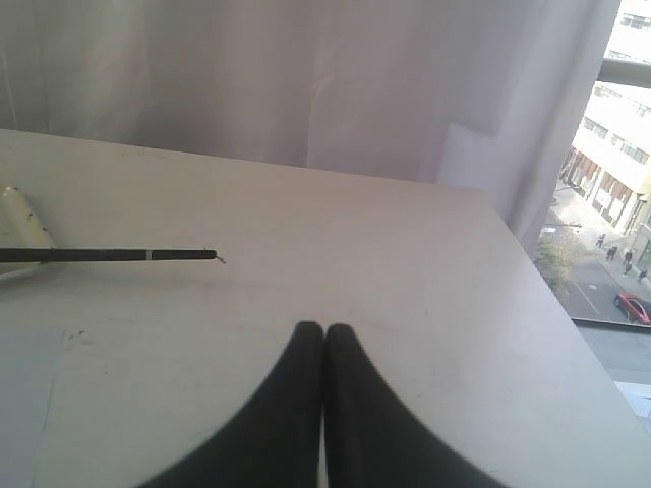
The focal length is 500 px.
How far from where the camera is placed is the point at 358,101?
28.01 inches

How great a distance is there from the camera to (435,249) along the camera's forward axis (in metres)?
0.55

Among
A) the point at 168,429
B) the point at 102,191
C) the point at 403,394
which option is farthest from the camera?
the point at 102,191

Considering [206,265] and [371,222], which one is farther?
[371,222]

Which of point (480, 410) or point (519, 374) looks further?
point (519, 374)

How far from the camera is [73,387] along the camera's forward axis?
0.33m

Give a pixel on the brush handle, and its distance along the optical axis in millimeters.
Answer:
(102, 255), 428 millimeters

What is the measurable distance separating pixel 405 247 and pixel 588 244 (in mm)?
1564

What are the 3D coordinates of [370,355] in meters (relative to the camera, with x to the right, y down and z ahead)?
(0.008, 0.024, 0.089)

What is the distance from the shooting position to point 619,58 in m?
1.18

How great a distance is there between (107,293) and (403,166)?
0.47 metres

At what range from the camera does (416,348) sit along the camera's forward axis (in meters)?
0.40

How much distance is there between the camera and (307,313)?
0.337ft

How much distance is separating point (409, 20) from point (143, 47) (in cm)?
36.2

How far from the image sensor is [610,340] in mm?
1611

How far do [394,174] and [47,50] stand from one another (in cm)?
52.3

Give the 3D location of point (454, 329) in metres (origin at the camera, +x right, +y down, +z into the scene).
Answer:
(0.111, 0.094, 0.430)

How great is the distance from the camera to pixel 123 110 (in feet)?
2.43
